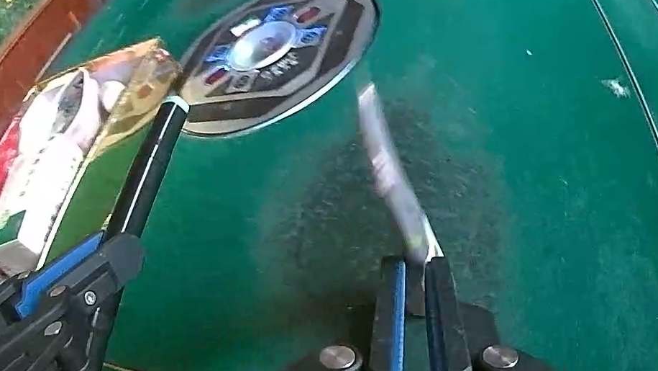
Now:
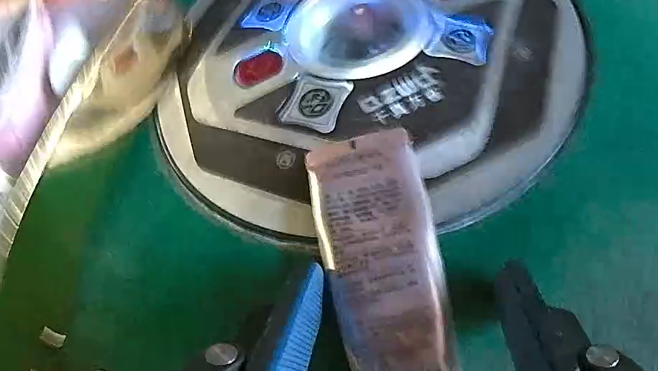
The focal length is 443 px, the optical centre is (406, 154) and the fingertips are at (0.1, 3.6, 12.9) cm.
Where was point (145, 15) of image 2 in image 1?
[154, 67]
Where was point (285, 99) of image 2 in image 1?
[228, 84]
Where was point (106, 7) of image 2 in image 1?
[131, 67]
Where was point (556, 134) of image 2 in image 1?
[351, 62]
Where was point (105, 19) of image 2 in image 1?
[131, 72]
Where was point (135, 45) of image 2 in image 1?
[149, 83]
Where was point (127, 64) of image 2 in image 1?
[146, 93]
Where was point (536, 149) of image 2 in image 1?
[340, 69]
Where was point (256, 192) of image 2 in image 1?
[216, 122]
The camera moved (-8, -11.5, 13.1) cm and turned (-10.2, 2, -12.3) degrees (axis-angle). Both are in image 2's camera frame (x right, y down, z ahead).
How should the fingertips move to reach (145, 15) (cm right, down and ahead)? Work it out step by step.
In image 1: (154, 67)
Lens distortion: too large to triangulate
Estimated depth ≈ 15.4 cm
Right of the camera ≈ -10.8 cm
Down from the camera ≈ -5.8 cm
From the fingertips = (right, down, depth) - fingertips = (-10.8, -5.8, 15.4) - (0.1, 3.6, 12.9) = (-10.9, -9.4, 2.5) cm
Between the fingers? no
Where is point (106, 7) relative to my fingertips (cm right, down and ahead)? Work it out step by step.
In image 1: (131, 67)
Lens distortion: too large to triangulate
Estimated depth ≈ 16.7 cm
Right of the camera ≈ -14.4 cm
Down from the camera ≈ -7.0 cm
From the fingertips = (right, down, depth) - fingertips = (-14.4, -7.0, 16.7) - (0.1, 3.6, 12.9) = (-14.5, -10.6, 3.8) cm
Between the fingers? no
